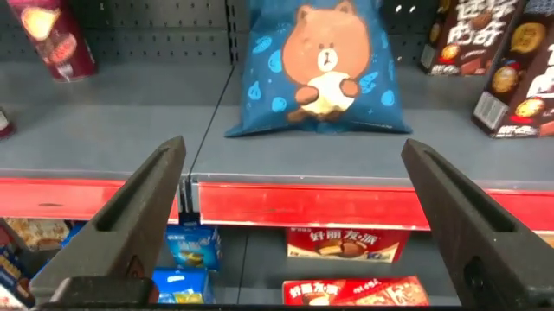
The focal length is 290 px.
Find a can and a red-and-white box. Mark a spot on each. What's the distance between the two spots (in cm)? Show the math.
Can: at (47, 18), depth ≈ 39.3 cm
Red-and-white box: at (358, 244), depth ≈ 58.8 cm
Gap across the image ≈ 61.8 cm
Depth gap = 58.8 − 39.3 = 19.5 cm
Distance = √(gap across the image² + depth gap²) = √(61.8² + 19.5²) = 64.8 cm
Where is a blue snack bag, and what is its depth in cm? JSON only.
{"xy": [320, 86], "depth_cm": 24.7}
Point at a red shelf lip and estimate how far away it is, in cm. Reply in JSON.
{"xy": [37, 198], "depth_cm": 28.0}
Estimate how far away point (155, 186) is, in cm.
9.3
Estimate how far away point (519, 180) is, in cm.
24.5
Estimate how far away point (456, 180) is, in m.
0.095
